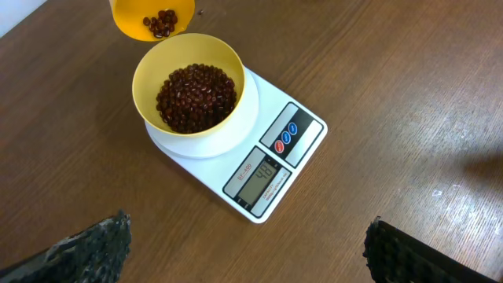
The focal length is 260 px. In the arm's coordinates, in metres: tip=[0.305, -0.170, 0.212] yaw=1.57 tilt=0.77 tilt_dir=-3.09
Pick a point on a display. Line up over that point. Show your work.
Display: pixel (262, 176)
Spot straight below the gripper: (259, 226)
Gap right in the picture ≈ 0.004 m
Gap up in the picture ≈ 0.057 m
Picture right, in the arm's axes = (cos(yaw), sin(yaw)) = (cos(1.57), sin(1.57)) = (0.001, 1.000)
Picture up, in the arm's axes = (-sin(yaw), cos(yaw)) = (-1.000, 0.001)
Move = gap right × picture right + gap up × picture up = 0.004 × (0.001, 1.000) + 0.057 × (-1.000, 0.001) = (-0.057, 0.004) m
Goal = tip + move = (0.305, -0.170) + (-0.057, 0.004) = (0.248, -0.166) m
Distance to move = √((-0.057)² + 0.004²) = 0.057 m
Lined up to begin with (within 0.02 m)? 0.057 ≥ 0.02, so no
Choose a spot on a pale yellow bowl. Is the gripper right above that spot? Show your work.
Pale yellow bowl: pixel (191, 48)
Spot straight below the gripper: (259, 226)
Gap right in the picture ≈ -0.079 m
Gap up in the picture ≈ 0.198 m
Picture right, in the arm's axes = (cos(yaw), sin(yaw)) = (cos(1.57), sin(1.57)) = (0.001, 1.000)
Picture up, in the arm's axes = (-sin(yaw), cos(yaw)) = (-1.000, 0.001)
Move = gap right × picture right + gap up × picture up = -0.079 × (0.001, 1.000) + 0.198 × (-1.000, 0.001) = (-0.198, -0.079) m
Goal = tip + move = (0.305, -0.170) + (-0.198, -0.079) = (0.107, -0.249) m
Distance to move = √((-0.198)² + (-0.079)²) = 0.213 m
Lined up (within 0.02 m)? 0.213 ≥ 0.02, so no
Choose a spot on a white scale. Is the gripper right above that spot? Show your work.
White scale: pixel (247, 160)
Spot straight below the gripper: (259, 226)
Gap right in the picture ≈ -0.015 m
Gap up in the picture ≈ 0.075 m
Picture right, in the arm's axes = (cos(yaw), sin(yaw)) = (cos(1.57), sin(1.57)) = (0.001, 1.000)
Picture up, in the arm's axes = (-sin(yaw), cos(yaw)) = (-1.000, 0.001)
Move = gap right × picture right + gap up × picture up = -0.015 × (0.001, 1.000) + 0.075 × (-1.000, 0.001) = (-0.075, -0.015) m
Goal = tip + move = (0.305, -0.170) + (-0.075, -0.015) = (0.230, -0.185) m
Distance to move = √((-0.075)² + (-0.015)²) = 0.076 m
Lined up (within 0.02 m)? 0.076 ≥ 0.02, so no
